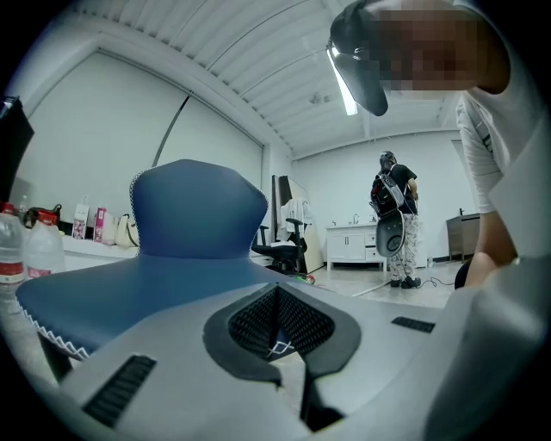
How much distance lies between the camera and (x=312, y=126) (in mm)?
2506

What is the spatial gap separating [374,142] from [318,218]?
7.672 feet

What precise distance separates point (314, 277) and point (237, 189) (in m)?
1.785

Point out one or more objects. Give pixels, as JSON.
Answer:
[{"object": "blue seat", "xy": [147, 288]}]

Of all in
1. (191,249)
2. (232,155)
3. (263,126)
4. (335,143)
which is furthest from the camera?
(335,143)

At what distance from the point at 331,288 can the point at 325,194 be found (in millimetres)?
2227

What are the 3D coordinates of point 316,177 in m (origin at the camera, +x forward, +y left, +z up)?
(3.151, -1.017, 1.096)

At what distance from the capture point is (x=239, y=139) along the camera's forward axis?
2217mm

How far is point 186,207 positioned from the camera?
37.0cm

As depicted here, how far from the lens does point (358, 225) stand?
6.789 ft

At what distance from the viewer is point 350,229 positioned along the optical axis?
2163 mm

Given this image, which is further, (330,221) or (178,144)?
(330,221)

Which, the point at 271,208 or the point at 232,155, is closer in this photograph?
the point at 232,155

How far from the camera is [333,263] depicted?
247.5 centimetres

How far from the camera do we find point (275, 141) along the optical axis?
2834 millimetres

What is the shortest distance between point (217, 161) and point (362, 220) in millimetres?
2912

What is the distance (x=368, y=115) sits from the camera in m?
1.772

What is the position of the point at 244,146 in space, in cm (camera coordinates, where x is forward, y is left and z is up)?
(230.0, 63.3, 142.5)
